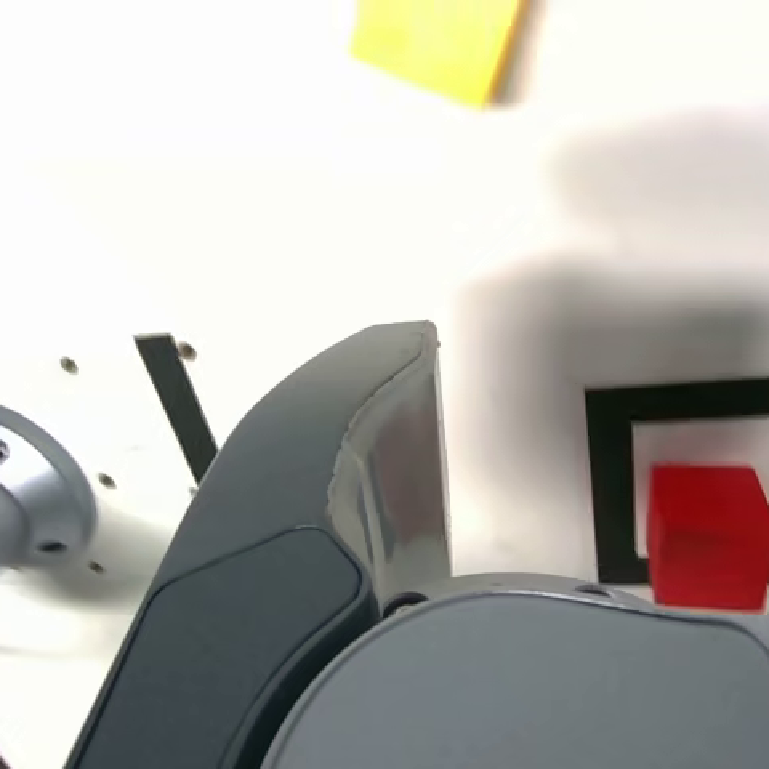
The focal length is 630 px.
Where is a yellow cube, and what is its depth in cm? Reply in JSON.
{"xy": [446, 47], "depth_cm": 16.4}
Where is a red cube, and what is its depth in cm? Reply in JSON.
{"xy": [713, 532], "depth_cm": 21.9}
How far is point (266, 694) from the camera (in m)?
0.060
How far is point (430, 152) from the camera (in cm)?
21.5
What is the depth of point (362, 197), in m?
0.227
